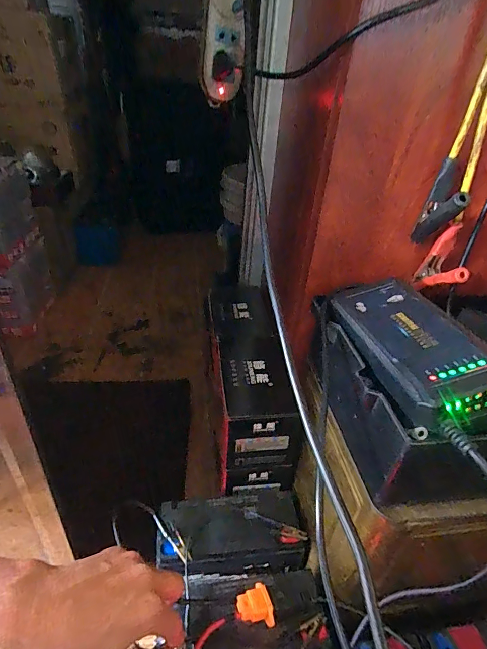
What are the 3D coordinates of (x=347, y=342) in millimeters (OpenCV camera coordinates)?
(101, 17, 371)

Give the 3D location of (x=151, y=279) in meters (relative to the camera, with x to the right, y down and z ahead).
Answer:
(-0.309, -0.149, 1.282)

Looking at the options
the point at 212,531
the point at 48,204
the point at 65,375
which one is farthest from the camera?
the point at 48,204

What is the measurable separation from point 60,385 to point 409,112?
81.8cm

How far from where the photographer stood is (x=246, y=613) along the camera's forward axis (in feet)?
1.28

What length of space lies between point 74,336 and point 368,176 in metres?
0.84

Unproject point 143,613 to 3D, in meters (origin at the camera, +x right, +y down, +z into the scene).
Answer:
(-0.079, 0.228, 0.303)

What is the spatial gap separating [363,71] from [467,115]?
0.10 meters

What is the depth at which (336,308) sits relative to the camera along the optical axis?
39.9 centimetres

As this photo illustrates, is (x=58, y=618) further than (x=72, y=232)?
No

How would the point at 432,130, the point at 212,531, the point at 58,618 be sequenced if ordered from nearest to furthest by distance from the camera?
the point at 58,618
the point at 432,130
the point at 212,531

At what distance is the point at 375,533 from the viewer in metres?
0.34

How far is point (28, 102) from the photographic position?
87.9 centimetres

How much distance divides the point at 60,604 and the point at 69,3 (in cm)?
101.2

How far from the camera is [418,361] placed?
0.31 m

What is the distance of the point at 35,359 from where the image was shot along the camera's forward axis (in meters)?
0.91

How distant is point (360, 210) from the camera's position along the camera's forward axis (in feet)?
1.36

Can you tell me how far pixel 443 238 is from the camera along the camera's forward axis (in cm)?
41.0

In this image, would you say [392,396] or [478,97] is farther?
[478,97]

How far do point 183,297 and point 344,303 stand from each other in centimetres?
93.3

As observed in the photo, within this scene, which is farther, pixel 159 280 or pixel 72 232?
pixel 159 280

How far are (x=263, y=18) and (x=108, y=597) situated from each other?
635mm

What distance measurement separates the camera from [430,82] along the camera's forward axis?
1.118 ft
